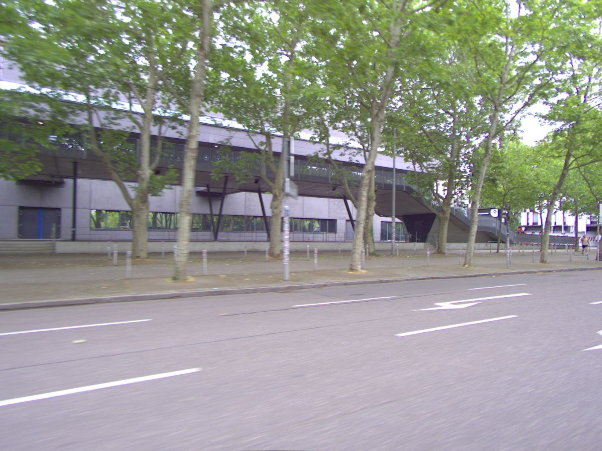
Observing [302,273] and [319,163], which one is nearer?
[302,273]

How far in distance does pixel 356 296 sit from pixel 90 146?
51.7 ft

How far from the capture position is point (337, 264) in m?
17.5

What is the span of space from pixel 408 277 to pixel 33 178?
31.1 m

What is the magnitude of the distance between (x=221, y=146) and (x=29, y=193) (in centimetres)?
1974

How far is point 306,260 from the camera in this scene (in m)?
18.5

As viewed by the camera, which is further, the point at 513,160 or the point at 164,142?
the point at 513,160

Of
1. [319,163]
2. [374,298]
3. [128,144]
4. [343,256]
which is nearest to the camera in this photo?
[374,298]

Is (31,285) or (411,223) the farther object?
(411,223)

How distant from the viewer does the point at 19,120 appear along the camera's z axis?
1459 cm

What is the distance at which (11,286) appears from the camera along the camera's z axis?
365 inches

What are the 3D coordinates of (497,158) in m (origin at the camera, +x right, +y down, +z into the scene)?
(14.86, -4.87, 29.10)

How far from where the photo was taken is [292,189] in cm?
1335

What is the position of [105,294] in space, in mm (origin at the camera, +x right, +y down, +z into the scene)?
(-4797, 1631, 8808)

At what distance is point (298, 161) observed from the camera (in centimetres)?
2958

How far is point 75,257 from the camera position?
16.9m

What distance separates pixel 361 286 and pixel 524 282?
17.6 ft

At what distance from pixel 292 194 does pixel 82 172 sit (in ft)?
69.3

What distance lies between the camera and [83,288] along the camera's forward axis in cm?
939

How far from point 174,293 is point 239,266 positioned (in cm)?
563

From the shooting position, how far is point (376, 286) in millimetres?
11206

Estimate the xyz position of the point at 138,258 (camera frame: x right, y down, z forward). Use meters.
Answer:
(-7.53, 1.47, 16.77)

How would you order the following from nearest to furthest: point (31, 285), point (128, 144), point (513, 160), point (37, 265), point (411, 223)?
point (31, 285), point (37, 265), point (128, 144), point (513, 160), point (411, 223)
